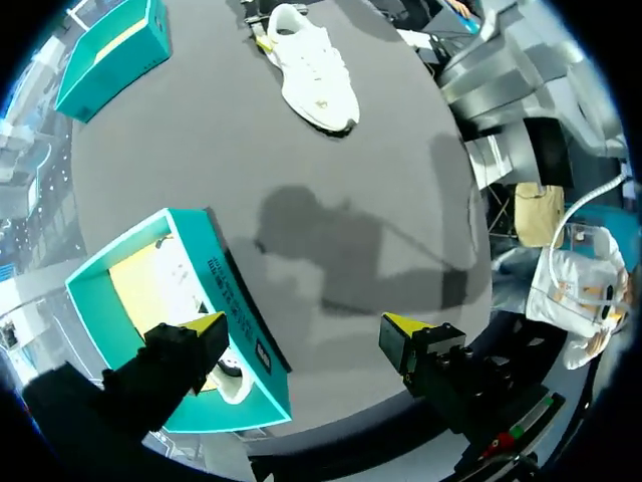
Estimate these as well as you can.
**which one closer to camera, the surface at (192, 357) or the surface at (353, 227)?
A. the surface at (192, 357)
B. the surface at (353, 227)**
A

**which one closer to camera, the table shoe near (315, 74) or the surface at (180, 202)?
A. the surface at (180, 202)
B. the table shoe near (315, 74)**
B

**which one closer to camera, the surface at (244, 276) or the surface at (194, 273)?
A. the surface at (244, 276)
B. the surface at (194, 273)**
B

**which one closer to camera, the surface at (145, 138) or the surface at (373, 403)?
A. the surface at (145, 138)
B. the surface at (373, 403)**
A

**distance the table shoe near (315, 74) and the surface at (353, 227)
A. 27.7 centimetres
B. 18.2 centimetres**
A

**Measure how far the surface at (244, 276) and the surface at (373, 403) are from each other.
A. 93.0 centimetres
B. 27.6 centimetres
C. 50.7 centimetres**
C

